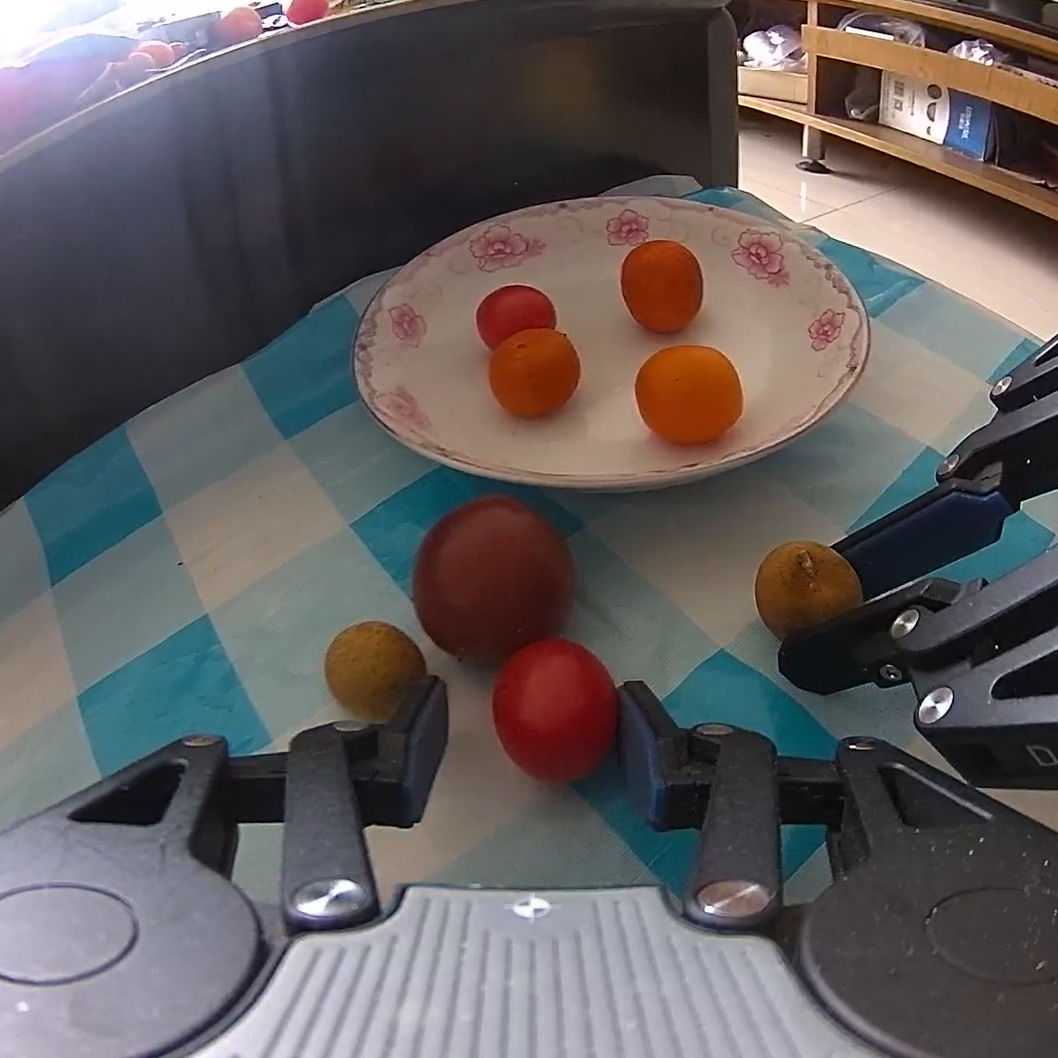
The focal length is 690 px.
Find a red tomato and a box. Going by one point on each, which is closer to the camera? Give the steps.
Red tomato: at (552, 691), depth ≈ 13.3 cm
Box: at (946, 116), depth ≈ 83.8 cm
Depths: 13.3 < 83.8
Closer to the camera: red tomato
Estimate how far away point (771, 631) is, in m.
0.159
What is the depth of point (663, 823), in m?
0.097
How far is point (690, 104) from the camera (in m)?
0.334
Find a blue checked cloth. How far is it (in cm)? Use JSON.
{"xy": [172, 587], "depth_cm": 20.6}
